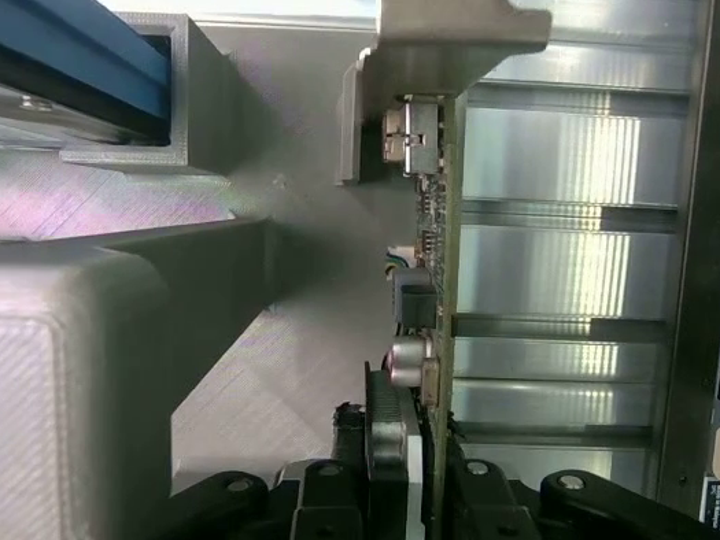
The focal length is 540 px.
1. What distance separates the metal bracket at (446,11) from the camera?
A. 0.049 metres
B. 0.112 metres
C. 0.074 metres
C.
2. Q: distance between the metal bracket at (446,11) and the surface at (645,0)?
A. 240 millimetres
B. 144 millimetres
B.
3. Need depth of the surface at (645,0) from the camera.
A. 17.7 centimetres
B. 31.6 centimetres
A.
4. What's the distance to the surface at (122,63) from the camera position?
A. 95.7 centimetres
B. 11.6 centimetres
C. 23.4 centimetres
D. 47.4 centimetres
B.
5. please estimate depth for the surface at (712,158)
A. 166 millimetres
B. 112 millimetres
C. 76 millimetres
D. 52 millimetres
A.
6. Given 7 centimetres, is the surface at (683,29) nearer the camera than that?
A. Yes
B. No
B.
